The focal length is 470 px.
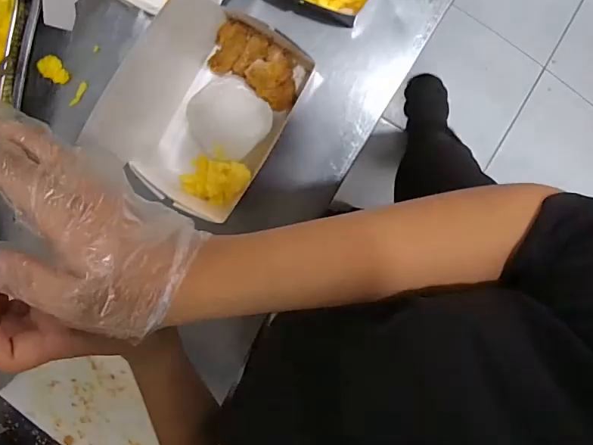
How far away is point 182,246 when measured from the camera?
0.795ft

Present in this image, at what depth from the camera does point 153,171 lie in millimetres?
480

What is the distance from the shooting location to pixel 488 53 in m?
1.173

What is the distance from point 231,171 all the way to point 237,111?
5.9 cm

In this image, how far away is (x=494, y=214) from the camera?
0.798 ft

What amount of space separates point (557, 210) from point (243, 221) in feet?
1.140

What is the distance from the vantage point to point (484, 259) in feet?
0.802

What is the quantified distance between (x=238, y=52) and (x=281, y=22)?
62mm

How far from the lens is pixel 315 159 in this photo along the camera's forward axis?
0.491 meters

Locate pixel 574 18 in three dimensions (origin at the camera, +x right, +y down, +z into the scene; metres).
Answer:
(0.817, -0.637, 1.135)

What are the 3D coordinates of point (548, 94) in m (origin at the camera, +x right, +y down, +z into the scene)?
(0.739, -0.389, 1.206)

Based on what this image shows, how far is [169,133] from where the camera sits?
487 millimetres

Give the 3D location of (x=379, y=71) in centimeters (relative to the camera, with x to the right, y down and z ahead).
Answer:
(8.3, -15.8, 46.4)

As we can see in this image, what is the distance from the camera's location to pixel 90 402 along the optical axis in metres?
0.570

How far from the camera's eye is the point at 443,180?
0.718 m
